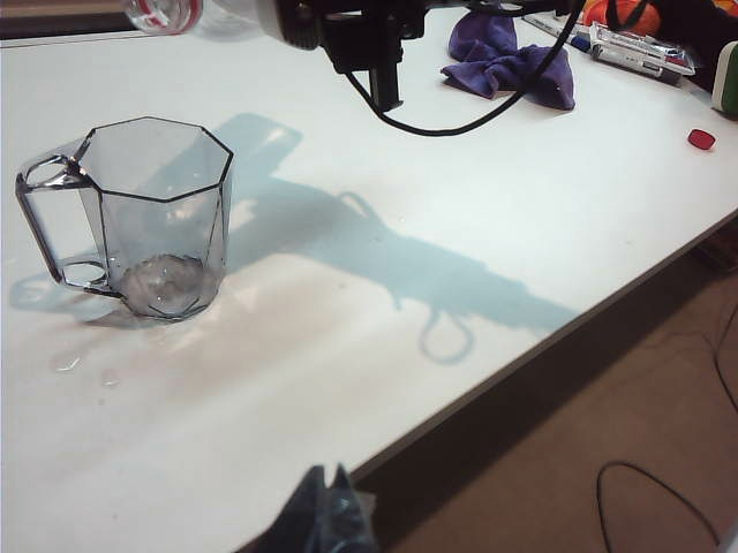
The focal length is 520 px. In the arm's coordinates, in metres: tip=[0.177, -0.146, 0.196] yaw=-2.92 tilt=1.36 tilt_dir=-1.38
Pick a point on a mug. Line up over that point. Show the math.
Mug: pixel (150, 177)
Going straight down, the gripper lands: below the image
Gap right in the image ≈ -0.121 m
Gap up in the image ≈ 0.237 m
Image right, in the arm's axes = (cos(yaw), sin(yaw)) = (cos(-2.92), sin(-2.92)) = (-0.976, -0.220)
Image up, in the arm's axes = (-sin(yaw), cos(yaw)) = (0.220, -0.976)
Move = gap right × image right + gap up × image up = -0.121 × (-0.976, -0.220) + 0.237 × (0.220, -0.976) = (0.170, -0.205) m
New position = tip + move = (0.177, -0.146) + (0.170, -0.205) = (0.347, -0.351) m
Distance to move = √(0.170² + (-0.205)²) = 0.266 m
Lined up before moving (within 0.02 m)? 0.266 ≥ 0.02, so no
